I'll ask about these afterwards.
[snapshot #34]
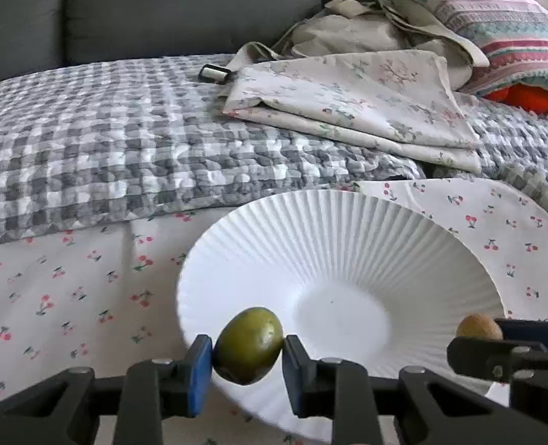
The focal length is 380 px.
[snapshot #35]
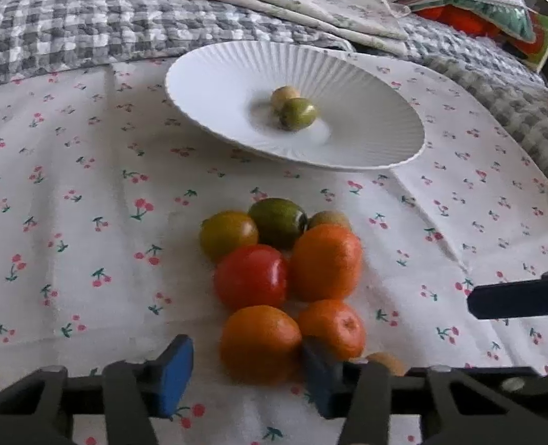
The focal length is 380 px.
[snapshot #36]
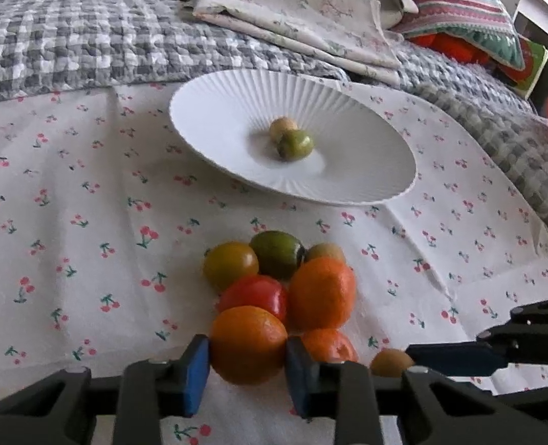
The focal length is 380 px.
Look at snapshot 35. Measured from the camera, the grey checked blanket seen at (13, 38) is 30.1 cm away.
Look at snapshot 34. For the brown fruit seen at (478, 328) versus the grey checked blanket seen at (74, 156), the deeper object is the grey checked blanket.
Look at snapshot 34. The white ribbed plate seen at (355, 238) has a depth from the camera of 29.5 cm.
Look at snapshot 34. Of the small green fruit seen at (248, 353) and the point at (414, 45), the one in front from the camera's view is the small green fruit seen at (248, 353).
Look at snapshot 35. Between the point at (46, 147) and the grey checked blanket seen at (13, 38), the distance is 18.2 cm.
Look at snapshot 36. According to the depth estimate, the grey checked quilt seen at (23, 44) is 31.7 cm from the camera.
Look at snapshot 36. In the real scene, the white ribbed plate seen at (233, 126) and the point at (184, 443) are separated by 26.1 cm, point to point.
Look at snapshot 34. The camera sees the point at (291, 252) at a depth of 28.1 cm.
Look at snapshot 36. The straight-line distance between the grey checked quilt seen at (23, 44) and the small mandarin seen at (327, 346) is 41.9 cm.
